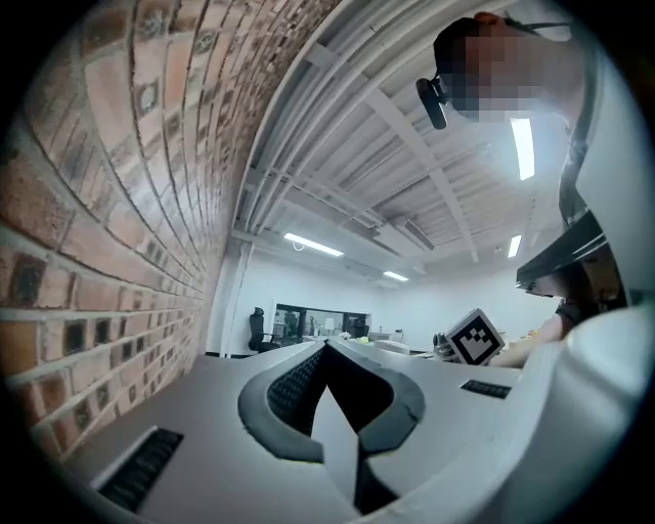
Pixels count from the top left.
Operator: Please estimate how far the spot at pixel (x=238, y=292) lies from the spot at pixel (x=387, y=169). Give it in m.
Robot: The distance is about 3.37m.
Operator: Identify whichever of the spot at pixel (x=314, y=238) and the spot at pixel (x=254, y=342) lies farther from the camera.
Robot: That's the spot at pixel (x=314, y=238).
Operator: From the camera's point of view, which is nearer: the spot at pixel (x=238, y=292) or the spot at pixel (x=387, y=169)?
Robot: It looks like the spot at pixel (x=387, y=169) is nearer.
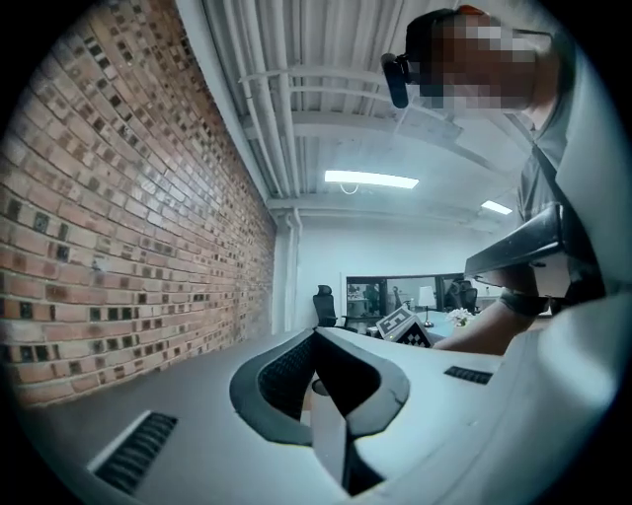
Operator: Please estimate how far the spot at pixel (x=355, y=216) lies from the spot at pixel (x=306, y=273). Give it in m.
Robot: The distance is about 1.36m.
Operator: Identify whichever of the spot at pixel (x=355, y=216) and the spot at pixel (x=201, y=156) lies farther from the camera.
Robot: That's the spot at pixel (x=355, y=216).
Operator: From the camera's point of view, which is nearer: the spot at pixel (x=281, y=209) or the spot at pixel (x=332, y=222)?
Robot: It looks like the spot at pixel (x=281, y=209) is nearer.
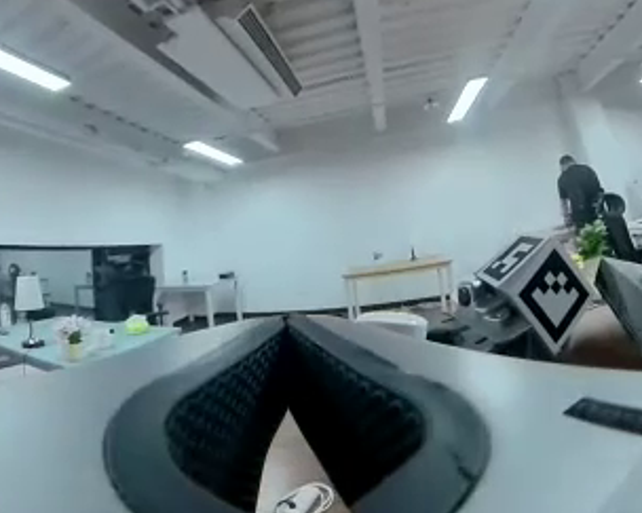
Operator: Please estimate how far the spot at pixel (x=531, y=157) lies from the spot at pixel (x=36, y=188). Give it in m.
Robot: The distance is about 6.26m.
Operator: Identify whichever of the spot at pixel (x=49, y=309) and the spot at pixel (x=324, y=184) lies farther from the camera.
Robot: That's the spot at pixel (x=324, y=184).
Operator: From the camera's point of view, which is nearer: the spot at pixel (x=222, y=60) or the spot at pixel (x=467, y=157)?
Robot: It looks like the spot at pixel (x=222, y=60) is nearer.
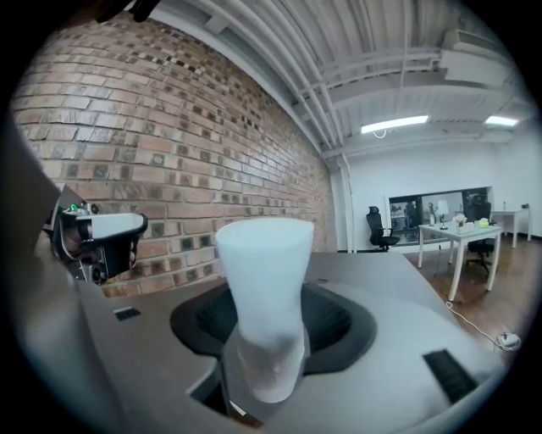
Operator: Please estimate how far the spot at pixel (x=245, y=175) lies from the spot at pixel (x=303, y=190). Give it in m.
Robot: The distance is about 0.88m.
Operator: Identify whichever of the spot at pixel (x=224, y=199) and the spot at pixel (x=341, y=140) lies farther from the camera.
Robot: That's the spot at pixel (x=341, y=140).
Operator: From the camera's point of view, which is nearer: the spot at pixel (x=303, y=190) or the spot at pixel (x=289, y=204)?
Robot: It looks like the spot at pixel (x=289, y=204) is nearer.
